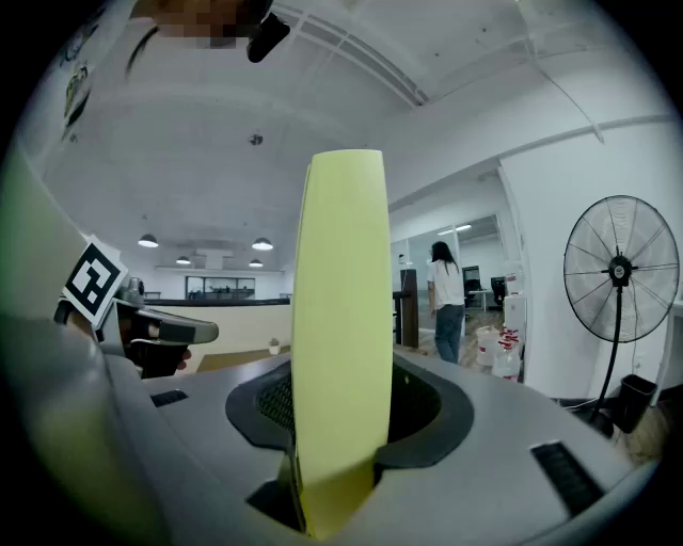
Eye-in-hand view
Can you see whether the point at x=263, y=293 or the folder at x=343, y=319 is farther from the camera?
the point at x=263, y=293
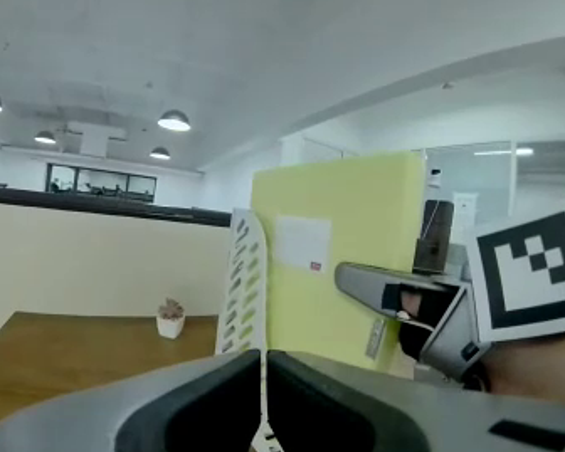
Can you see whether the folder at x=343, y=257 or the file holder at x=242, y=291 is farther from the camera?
the file holder
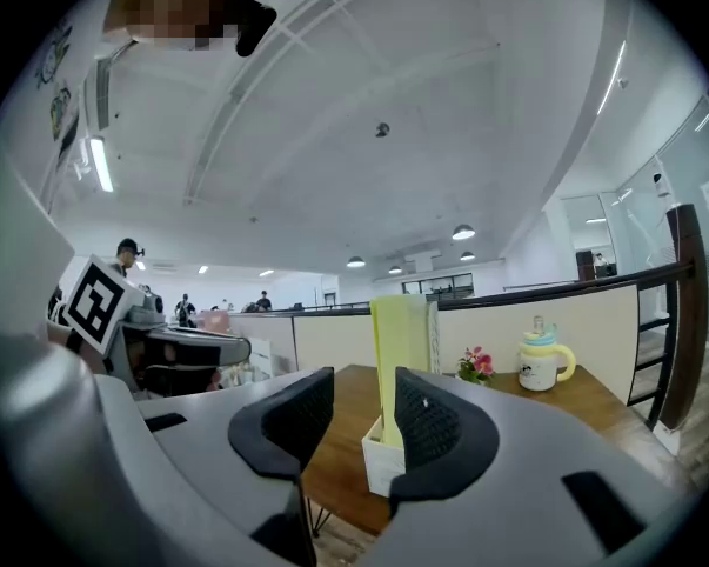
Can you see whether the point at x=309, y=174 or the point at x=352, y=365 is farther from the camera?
the point at x=309, y=174
